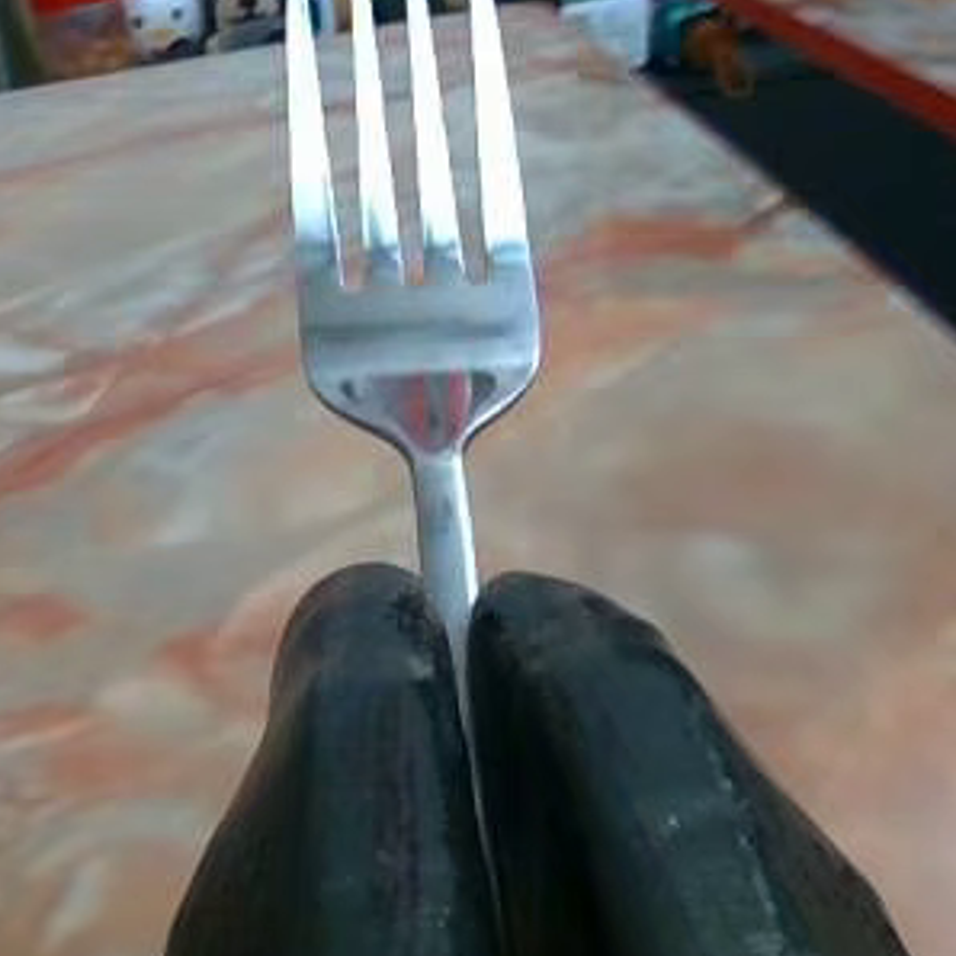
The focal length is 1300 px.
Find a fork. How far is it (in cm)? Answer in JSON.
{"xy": [425, 357], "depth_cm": 12.4}
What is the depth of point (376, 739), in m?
0.070
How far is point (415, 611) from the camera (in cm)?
8.7
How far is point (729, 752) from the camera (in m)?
0.071
